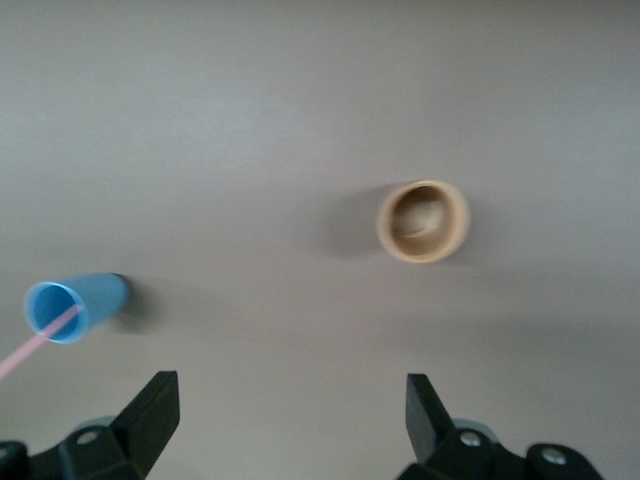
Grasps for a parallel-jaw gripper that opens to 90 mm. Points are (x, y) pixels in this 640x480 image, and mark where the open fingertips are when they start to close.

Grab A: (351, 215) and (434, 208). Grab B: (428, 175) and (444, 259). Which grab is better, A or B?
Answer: B

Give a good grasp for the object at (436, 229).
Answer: [[408, 177], [410, 247]]

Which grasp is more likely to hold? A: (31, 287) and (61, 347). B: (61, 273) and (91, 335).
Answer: B

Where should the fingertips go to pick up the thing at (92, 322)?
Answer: [[58, 274], [88, 336]]

